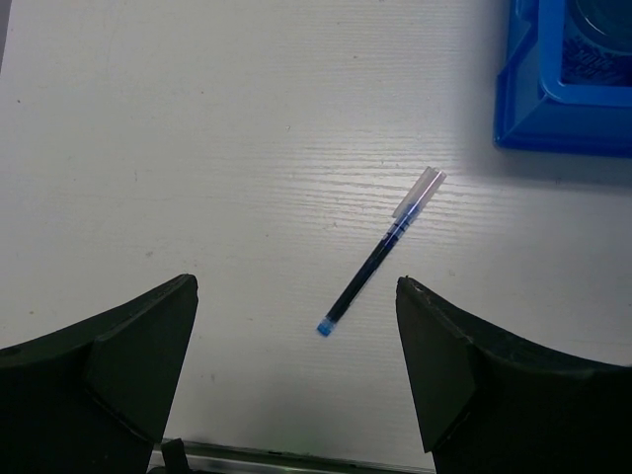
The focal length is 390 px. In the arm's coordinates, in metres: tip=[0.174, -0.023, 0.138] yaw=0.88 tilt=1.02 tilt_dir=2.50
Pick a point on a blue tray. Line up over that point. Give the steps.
Blue tray: pixel (545, 114)
Where the gripper would land: (316, 288)
Error right in the picture ≈ 0.136 m
Error up in the picture ≈ 0.099 m
Picture right, in the arm's axes = (cos(yaw), sin(yaw)) = (cos(0.88), sin(0.88)) = (0.637, 0.771)
Picture up, in the arm's axes = (-sin(yaw), cos(yaw)) = (-0.771, 0.637)
Move = error right × picture right + error up × picture up = 0.136 × (0.637, 0.771) + 0.099 × (-0.771, 0.637) = (0.010, 0.168) m
Target = tip + move = (0.174, -0.023) + (0.010, 0.168) = (0.184, 0.145) m
Distance to move = √(0.010² + 0.168²) = 0.168 m
Already lined up (within 0.02 m)? 0.168 ≥ 0.02, so no
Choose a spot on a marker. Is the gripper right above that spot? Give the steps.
Marker: pixel (431, 180)
Where the gripper would land: (316, 288)
Error right in the picture ≈ 0.083 m
Error up in the picture ≈ 0.078 m
Picture right, in the arm's axes = (cos(yaw), sin(yaw)) = (cos(0.88), sin(0.88)) = (0.637, 0.771)
Picture up, in the arm's axes = (-sin(yaw), cos(yaw)) = (-0.771, 0.637)
Move = error right × picture right + error up × picture up = 0.083 × (0.637, 0.771) + 0.078 × (-0.771, 0.637) = (-0.007, 0.114) m
Target = tip + move = (0.174, -0.023) + (-0.007, 0.114) = (0.167, 0.091) m
Distance to move = √((-0.007)² + 0.114²) = 0.114 m
Lined up (within 0.02 m)? 0.114 ≥ 0.02, so no
